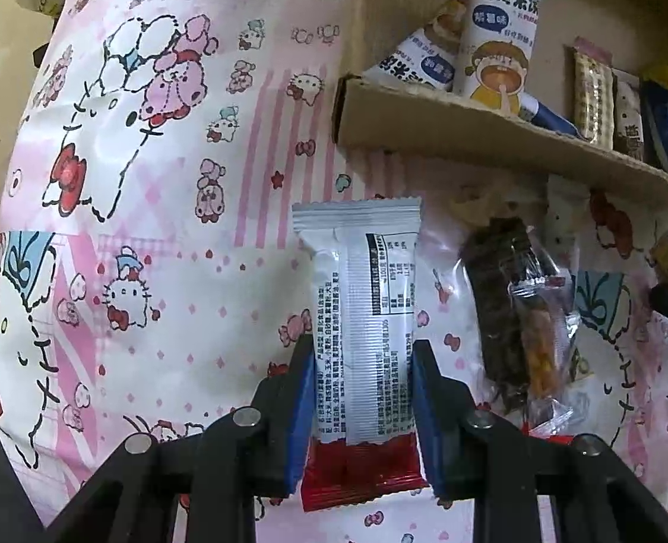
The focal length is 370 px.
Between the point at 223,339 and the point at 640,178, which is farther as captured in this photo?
the point at 223,339

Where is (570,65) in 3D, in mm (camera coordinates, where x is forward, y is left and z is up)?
(168, -147, 130)

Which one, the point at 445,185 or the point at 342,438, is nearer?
the point at 342,438

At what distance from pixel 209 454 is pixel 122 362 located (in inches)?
4.49

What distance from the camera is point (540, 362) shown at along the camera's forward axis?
0.472 ft

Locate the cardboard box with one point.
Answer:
[538, 142]

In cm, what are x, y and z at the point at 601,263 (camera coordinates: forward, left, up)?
(17.8, -16.0, 0.3)

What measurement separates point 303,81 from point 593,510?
8.14 inches

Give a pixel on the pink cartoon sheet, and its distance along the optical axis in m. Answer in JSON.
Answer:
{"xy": [135, 210], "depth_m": 0.156}

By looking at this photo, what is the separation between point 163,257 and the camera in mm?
158

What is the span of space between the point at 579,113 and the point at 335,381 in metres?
0.203

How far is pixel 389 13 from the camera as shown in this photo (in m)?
0.165

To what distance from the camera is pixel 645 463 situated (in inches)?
6.09

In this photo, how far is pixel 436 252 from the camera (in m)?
0.170

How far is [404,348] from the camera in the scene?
109mm

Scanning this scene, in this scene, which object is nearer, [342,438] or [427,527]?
[342,438]

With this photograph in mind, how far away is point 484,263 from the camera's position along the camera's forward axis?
165mm

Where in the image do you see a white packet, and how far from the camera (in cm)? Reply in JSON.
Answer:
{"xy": [502, 37], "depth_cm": 13.2}

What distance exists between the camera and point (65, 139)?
16.7 centimetres

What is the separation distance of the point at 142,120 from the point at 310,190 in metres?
0.101
